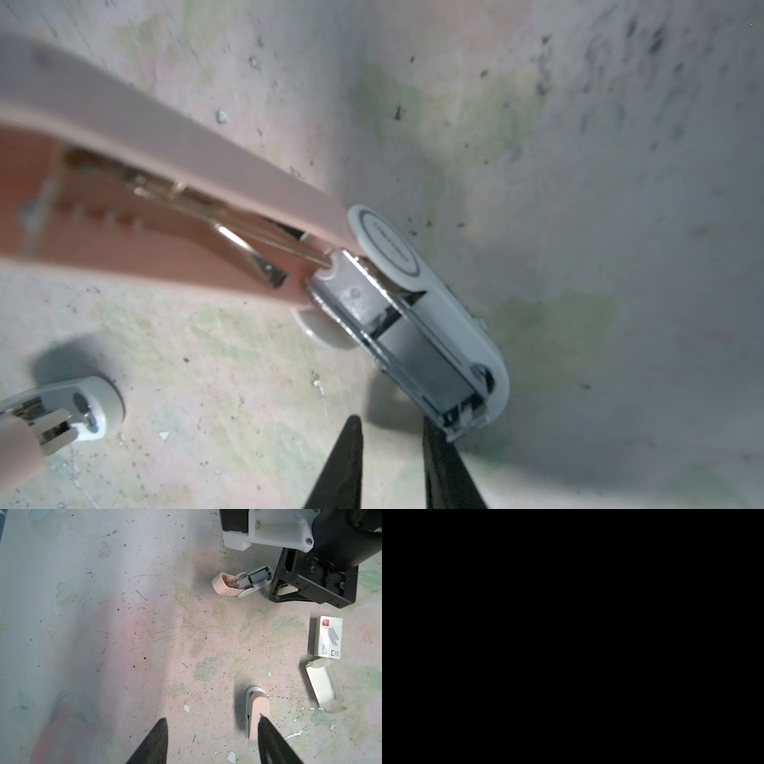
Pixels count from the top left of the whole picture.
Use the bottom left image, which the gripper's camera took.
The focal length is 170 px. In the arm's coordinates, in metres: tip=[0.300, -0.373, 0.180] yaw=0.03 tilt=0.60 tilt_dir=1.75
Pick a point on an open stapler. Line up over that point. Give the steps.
Open stapler: pixel (243, 582)
Spot straight below the gripper: (221, 676)
Gap right in the image ≈ 0.034 m
Gap up in the image ≈ 0.126 m
Image right, in the arm's axes = (cos(yaw), sin(yaw)) = (cos(0.03), sin(0.03)) = (1.000, 0.030)
Image up, in the arm's axes = (-sin(yaw), cos(yaw)) = (-0.030, 1.000)
Move = gap right × image right + gap up × image up = 0.034 × (1.000, 0.030) + 0.126 × (-0.030, 1.000) = (0.030, 0.127) m
Goal = tip + move = (0.300, -0.373) + (0.030, 0.127) = (0.330, -0.246) m
Length of the move = √(0.030² + 0.127²) = 0.130 m
Lined up before the move (within 0.02 m)? 0.130 ≥ 0.02, so no
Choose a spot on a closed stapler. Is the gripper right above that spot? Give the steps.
Closed stapler: pixel (256, 705)
Spot straight below the gripper: (221, 676)
Gap right in the image ≈ 0.048 m
Gap up in the image ≈ -0.030 m
Image right, in the arm's axes = (cos(yaw), sin(yaw)) = (cos(0.03), sin(0.03)) = (1.000, 0.030)
Image up, in the arm's axes = (-sin(yaw), cos(yaw)) = (-0.030, 1.000)
Move = gap right × image right + gap up × image up = 0.048 × (1.000, 0.030) + (-0.030) × (-0.030, 1.000) = (0.049, -0.029) m
Goal = tip + move = (0.300, -0.373) + (0.049, -0.029) = (0.349, -0.402) m
Length of the move = √(0.049² + (-0.029)²) = 0.057 m
Lined up (within 0.02 m)? 0.057 ≥ 0.02, so no
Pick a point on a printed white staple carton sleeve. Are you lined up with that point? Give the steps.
Printed white staple carton sleeve: pixel (327, 637)
Spot straight below the gripper: (221, 676)
Gap right in the image ≈ 0.153 m
Gap up in the image ≈ 0.054 m
Image right, in the arm's axes = (cos(yaw), sin(yaw)) = (cos(0.03), sin(0.03)) = (1.000, 0.030)
Image up, in the arm's axes = (-sin(yaw), cos(yaw)) = (-0.030, 1.000)
Move = gap right × image right + gap up × image up = 0.153 × (1.000, 0.030) + 0.054 × (-0.030, 1.000) = (0.151, 0.059) m
Goal = tip + move = (0.300, -0.373) + (0.151, 0.059) = (0.451, -0.314) m
Length of the move = √(0.151² + 0.059²) = 0.162 m
Lined up (within 0.02 m)? 0.162 ≥ 0.02, so no
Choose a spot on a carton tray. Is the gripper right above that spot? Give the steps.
Carton tray: pixel (324, 689)
Spot straight below the gripper: (221, 676)
Gap right in the image ≈ 0.147 m
Gap up in the image ≈ -0.014 m
Image right, in the arm's axes = (cos(yaw), sin(yaw)) = (cos(0.03), sin(0.03)) = (1.000, 0.030)
Image up, in the arm's axes = (-sin(yaw), cos(yaw)) = (-0.030, 1.000)
Move = gap right × image right + gap up × image up = 0.147 × (1.000, 0.030) + (-0.014) × (-0.030, 1.000) = (0.147, -0.010) m
Goal = tip + move = (0.300, -0.373) + (0.147, -0.010) = (0.447, -0.383) m
Length of the move = √(0.147² + (-0.010)²) = 0.147 m
Lined up (within 0.02 m)? 0.147 ≥ 0.02, so no
